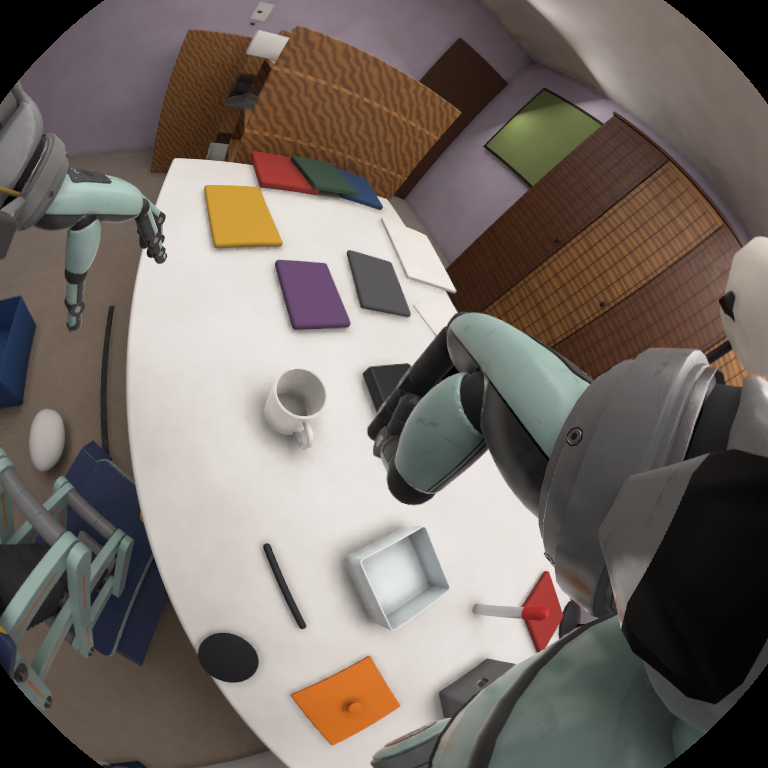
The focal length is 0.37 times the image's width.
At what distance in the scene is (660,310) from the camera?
1.189 meters

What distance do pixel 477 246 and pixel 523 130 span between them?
1.534 metres

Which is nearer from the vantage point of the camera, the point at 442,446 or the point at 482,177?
the point at 442,446

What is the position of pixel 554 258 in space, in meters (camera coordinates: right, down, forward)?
(1.274, -0.938, 1.736)

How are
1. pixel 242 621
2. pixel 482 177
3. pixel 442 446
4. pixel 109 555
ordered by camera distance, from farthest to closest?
1. pixel 482 177
2. pixel 109 555
3. pixel 242 621
4. pixel 442 446

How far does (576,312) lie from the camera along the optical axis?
1.685 metres

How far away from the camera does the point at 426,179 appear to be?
299.1 cm

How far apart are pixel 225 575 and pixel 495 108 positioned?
410.1cm

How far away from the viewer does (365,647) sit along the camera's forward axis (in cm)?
33.6

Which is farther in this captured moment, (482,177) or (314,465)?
(482,177)

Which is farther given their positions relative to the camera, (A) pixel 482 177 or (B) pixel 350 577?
(A) pixel 482 177

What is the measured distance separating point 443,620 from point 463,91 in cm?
399.3

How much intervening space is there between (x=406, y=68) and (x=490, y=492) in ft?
11.348

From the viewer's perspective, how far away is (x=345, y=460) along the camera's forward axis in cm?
49.3

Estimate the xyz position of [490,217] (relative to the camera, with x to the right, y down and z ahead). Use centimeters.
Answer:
(109.7, -171.5, 246.8)

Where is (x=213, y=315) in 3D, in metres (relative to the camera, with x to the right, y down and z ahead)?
(-0.322, -0.130, 0.465)

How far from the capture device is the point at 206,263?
499 millimetres

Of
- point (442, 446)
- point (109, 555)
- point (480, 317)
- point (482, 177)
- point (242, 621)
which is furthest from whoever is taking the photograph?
point (482, 177)

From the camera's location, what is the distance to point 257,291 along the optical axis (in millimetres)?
545

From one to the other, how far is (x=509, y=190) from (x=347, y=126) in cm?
216.8

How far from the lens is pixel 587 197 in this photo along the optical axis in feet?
4.598

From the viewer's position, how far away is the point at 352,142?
92.2 cm

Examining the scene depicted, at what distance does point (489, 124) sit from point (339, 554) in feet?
12.676
